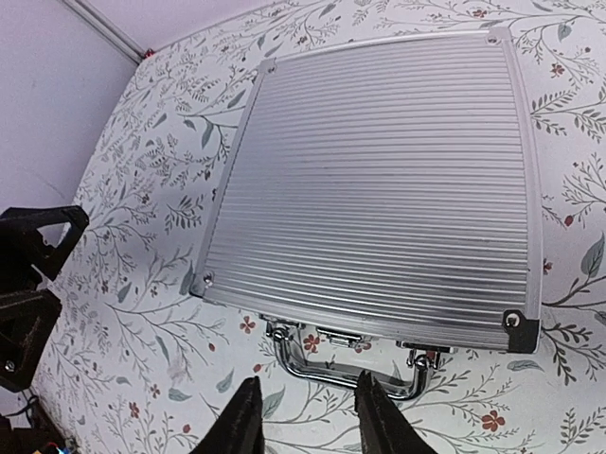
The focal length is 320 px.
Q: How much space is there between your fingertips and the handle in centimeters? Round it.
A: It's 11 centimetres.
